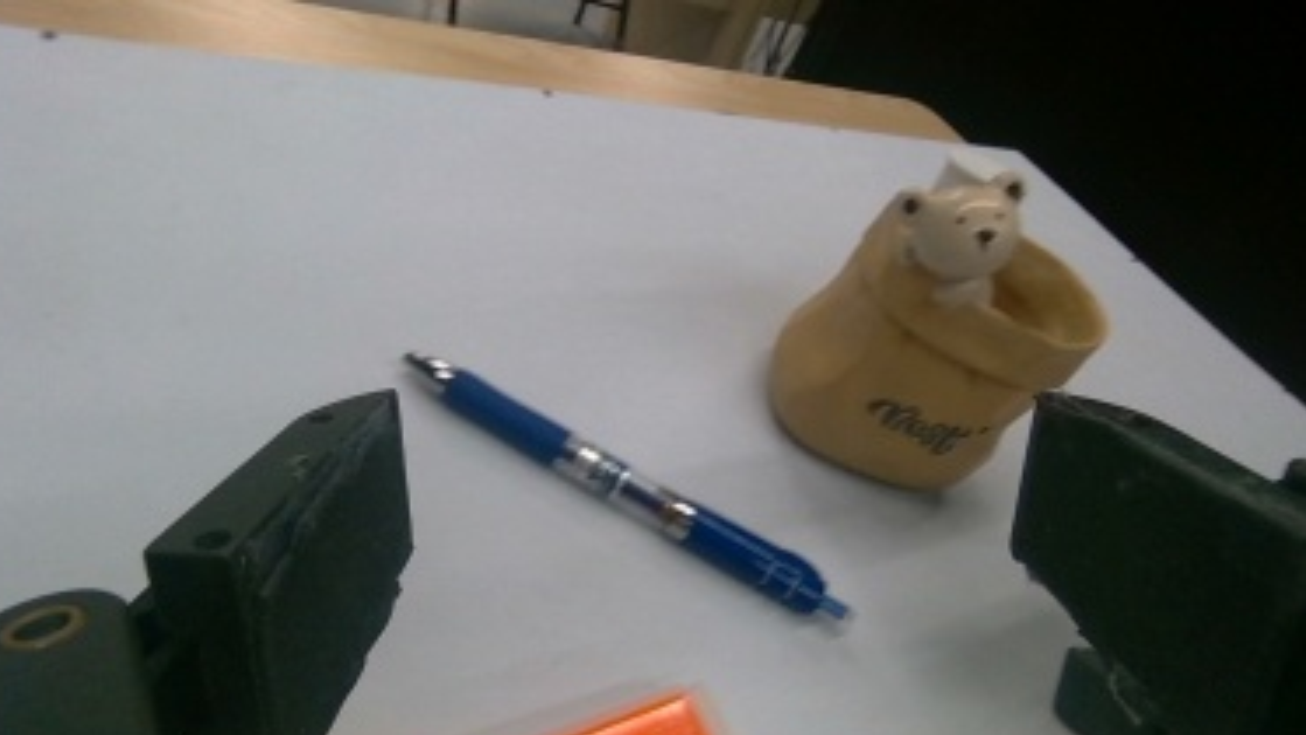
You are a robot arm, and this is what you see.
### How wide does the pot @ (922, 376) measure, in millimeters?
I'd put it at 73 mm.

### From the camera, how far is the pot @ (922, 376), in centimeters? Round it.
Its depth is about 23 cm.

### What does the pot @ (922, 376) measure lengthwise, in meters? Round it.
0.11 m or so.

